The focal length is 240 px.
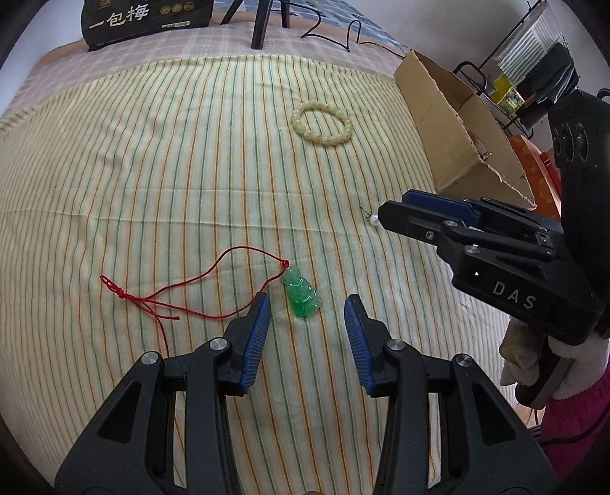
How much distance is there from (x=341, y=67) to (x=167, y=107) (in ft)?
0.732

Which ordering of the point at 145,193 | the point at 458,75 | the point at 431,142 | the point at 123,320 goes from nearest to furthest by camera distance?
the point at 123,320
the point at 145,193
the point at 431,142
the point at 458,75

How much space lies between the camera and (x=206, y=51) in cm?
19.8

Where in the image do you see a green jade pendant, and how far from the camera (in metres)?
(302,298), 0.130 metres

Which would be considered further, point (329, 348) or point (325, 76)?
point (325, 76)

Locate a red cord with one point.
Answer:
(121,293)

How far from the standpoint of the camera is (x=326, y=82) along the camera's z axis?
0.224 metres

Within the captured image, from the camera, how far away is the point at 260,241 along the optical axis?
136 millimetres

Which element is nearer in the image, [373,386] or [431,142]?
[373,386]

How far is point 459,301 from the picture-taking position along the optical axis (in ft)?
0.551

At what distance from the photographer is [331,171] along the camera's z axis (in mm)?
172

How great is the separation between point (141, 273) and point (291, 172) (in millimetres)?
118

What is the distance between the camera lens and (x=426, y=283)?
16.4cm

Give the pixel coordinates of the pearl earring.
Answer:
(374,219)

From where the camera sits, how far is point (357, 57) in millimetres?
300

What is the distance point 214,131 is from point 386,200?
0.475 feet

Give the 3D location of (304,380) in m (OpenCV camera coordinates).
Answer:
(-0.001, 0.079, 0.115)

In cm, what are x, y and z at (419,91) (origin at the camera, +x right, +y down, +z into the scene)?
(14.5, -19.0, 23.0)

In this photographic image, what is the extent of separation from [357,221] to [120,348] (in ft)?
0.569

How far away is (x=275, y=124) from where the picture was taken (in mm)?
174
